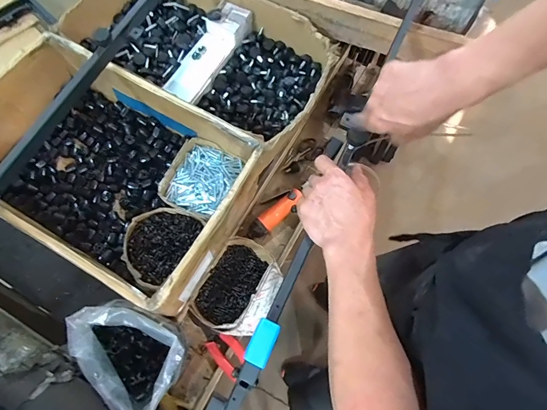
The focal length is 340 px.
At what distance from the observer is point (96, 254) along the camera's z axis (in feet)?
2.135

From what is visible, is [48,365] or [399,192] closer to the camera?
[48,365]

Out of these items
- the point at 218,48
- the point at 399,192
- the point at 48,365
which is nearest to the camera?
the point at 48,365

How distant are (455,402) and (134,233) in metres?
0.550

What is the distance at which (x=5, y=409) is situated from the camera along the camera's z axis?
40.5 cm

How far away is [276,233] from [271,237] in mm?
16

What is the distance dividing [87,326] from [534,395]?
1.741 feet

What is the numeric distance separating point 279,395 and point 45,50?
4.118 feet

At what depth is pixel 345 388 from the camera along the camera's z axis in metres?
0.341

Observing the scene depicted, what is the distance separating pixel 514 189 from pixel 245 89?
1553 mm

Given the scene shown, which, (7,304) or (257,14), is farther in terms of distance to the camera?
(257,14)

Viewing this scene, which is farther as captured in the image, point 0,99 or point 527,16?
point 0,99

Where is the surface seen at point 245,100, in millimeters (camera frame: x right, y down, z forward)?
(-68, -249, 809)

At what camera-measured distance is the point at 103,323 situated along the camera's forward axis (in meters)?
0.507

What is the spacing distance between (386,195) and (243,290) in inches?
40.75

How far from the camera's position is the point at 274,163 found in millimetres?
809

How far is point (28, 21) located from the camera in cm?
154.3

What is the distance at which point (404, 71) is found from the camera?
17.00 inches

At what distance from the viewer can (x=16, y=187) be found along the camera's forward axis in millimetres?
662

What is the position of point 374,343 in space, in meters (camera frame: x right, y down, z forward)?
(0.103, 0.143, 0.362)

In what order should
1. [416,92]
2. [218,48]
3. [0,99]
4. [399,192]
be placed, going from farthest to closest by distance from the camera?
1. [399,192]
2. [218,48]
3. [0,99]
4. [416,92]

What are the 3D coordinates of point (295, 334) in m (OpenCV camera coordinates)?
(0.080, 0.496, 1.316)

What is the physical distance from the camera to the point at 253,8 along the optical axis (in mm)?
809
